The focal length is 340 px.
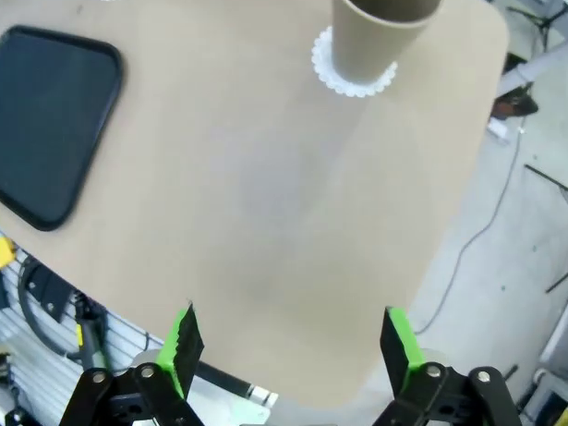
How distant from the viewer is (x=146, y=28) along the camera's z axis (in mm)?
364

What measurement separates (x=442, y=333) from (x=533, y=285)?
1.589 feet

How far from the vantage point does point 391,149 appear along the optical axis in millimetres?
354

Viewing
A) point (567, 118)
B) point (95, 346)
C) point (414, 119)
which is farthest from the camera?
point (567, 118)

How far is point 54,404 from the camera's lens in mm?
546

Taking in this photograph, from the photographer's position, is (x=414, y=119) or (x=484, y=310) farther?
(x=484, y=310)

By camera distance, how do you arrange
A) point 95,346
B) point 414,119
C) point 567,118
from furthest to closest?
point 567,118
point 95,346
point 414,119

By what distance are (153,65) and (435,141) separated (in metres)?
0.35

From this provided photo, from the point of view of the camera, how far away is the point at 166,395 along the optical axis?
0.08 meters

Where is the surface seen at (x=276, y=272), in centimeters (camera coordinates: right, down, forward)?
(-0.8, 6.5, 36.6)

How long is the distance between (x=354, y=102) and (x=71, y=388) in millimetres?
744

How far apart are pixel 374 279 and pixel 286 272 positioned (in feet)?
0.32

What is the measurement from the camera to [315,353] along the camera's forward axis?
0.36m

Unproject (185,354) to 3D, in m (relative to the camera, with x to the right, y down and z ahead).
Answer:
(-0.037, 0.052, 0.114)

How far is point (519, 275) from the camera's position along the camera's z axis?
1.16 metres

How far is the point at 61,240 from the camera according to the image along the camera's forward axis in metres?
0.38

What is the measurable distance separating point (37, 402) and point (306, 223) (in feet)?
2.57

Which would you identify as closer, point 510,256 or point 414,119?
point 414,119

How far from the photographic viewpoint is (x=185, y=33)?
36.1 centimetres

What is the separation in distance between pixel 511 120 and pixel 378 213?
1.22 meters

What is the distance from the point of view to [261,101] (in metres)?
0.36

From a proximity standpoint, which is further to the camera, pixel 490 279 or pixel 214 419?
pixel 490 279

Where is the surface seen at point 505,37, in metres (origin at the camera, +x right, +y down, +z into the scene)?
(0.298, -0.242, 0.339)
